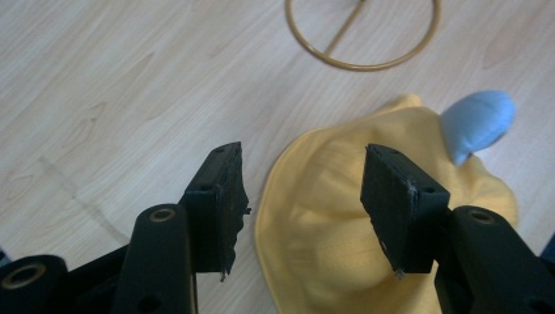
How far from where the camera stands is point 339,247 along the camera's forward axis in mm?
163

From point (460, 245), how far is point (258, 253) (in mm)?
200

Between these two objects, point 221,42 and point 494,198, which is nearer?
point 494,198

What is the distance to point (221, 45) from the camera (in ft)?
0.981

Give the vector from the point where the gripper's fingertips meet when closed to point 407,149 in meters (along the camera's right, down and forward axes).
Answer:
(0.064, -0.012, 0.046)

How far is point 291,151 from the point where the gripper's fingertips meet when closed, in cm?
14.5

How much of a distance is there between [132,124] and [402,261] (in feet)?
0.922

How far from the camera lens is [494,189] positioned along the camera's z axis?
14.7 centimetres

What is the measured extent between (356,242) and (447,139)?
0.072m

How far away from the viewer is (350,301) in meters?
0.168

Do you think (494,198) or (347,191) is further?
(347,191)

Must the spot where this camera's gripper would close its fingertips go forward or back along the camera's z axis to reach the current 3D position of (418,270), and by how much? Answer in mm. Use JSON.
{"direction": "back", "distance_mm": 36}

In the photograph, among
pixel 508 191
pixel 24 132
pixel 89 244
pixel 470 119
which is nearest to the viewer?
pixel 470 119

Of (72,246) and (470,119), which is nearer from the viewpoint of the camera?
(470,119)

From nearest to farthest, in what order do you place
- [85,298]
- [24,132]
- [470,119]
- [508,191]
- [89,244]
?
1. [85,298]
2. [470,119]
3. [508,191]
4. [89,244]
5. [24,132]

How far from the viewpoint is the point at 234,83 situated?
0.946ft

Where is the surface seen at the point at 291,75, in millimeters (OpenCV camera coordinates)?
(14, -83, 287)

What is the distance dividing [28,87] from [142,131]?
141mm

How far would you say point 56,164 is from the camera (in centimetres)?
28.0

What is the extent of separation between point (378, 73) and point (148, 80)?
0.773 ft

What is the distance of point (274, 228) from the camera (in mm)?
236

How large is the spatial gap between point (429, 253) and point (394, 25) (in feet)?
0.931

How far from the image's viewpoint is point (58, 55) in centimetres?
30.7

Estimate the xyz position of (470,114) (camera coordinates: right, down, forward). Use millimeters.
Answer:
(90, -20, 132)

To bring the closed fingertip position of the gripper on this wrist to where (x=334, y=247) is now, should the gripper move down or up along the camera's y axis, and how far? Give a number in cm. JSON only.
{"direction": "down", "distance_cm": 4.5}

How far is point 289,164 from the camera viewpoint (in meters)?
0.252

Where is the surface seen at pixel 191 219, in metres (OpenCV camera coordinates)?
(-0.023, 0.016, 0.076)
